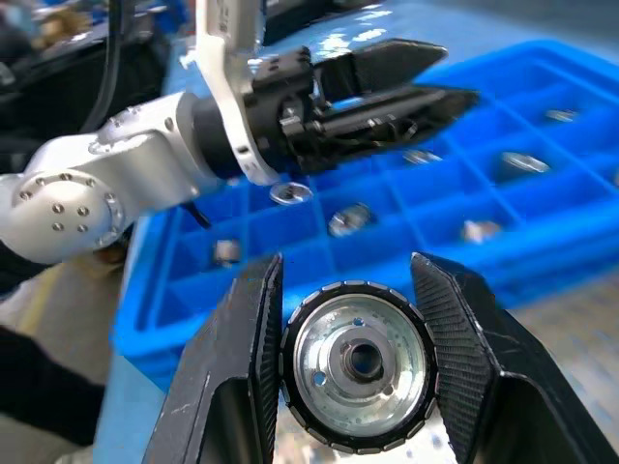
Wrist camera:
Work out how far the spot at (207, 266) is from the camera's viewpoint. Report lengths in metres. Leave out the unit.
0.255

The spot at (178, 443) — depth in metres? Leave out the unit.
0.055

What depth would a depth sensor at the camera report for the spot at (604, 207) in metres? Leave out the unit.
0.167

depth check: the spot at (441, 296) beyond the spot at (316, 154)? (Y/N)
N

Looking at this photo, what's the depth of the spot at (448, 350) in metres? Leave out the unit.
0.077

How far does the camera sit from the spot at (391, 229) in metres? Leave out the unit.
0.223

Between the spot at (316, 154) and the spot at (604, 207), how far is it in metres? Leave out the unit.
0.131

how far away is the spot at (207, 266) from the spot at (391, 229)
Report lengths in metres. Leave out the unit.
0.122

